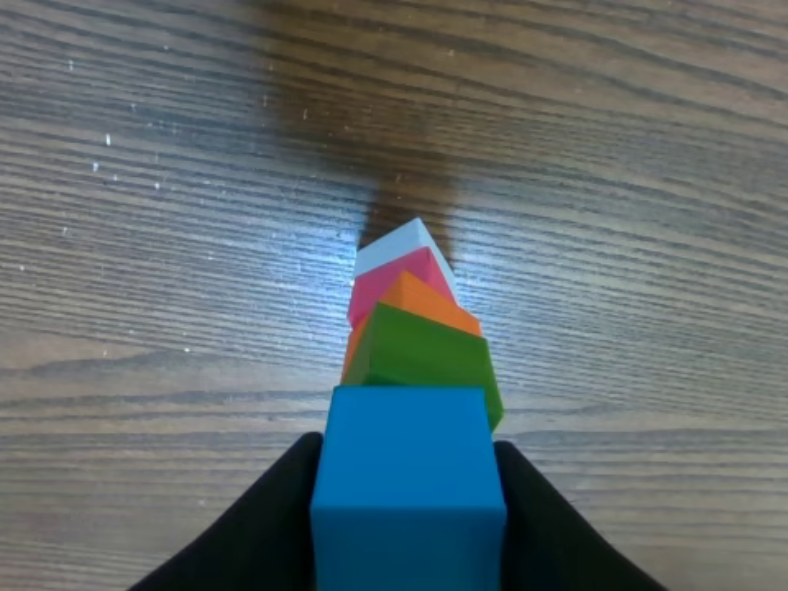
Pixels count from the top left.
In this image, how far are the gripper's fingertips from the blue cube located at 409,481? It's 16mm.
